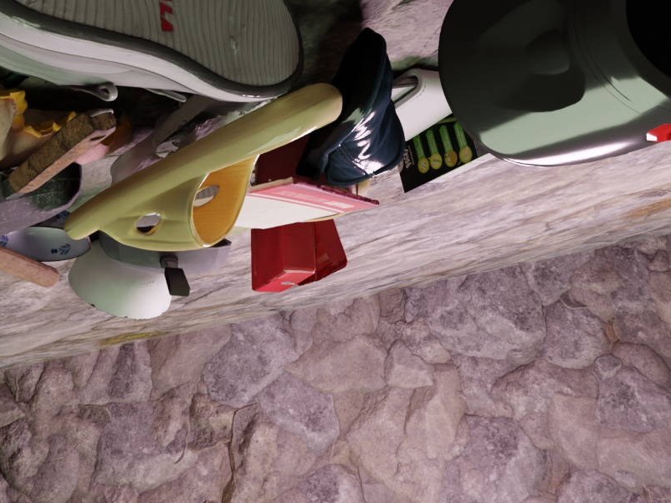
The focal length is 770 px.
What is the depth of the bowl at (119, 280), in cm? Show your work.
Opposite edges: (73, 263), (167, 309)
Real size parallel to the image plane ≈ 15.2 cm
Apparent size = √((167 − 73)² + (309 − 263)²) = 105 px
Depth = focal length × real size ÷ apparent size = 770 × 15.2 ÷ 105 = 111.5 cm
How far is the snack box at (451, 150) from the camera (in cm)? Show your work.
Opposite edges: (403, 190), (486, 150)
Real size parallel to the image plane ≈ 10.5 cm
Apparent size = √((486 − 403)² + (190 − 150)²) = 92 px
Depth = focal length × real size ÷ apparent size = 770 × 10.5 ÷ 92 = 87.9 cm
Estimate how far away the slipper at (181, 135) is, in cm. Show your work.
Opposite edges: (112, 184), (270, 101)
Real size parallel to the image plane ≈ 16.6 cm
Apparent size = √((270 − 112)² + (184 − 101)²) = 178 px
Depth = focal length × real size ÷ apparent size = 770 × 16.6 ÷ 178 = 71.8 cm
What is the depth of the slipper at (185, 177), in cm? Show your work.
Opposite edges: (70, 237), (341, 95)
Real size parallel to the image plane ≈ 24.3 cm
Apparent size = √((341 − 70)² + (237 − 95)²) = 306 px
Depth = focal length × real size ÷ apparent size = 770 × 24.3 ÷ 306 = 61.1 cm
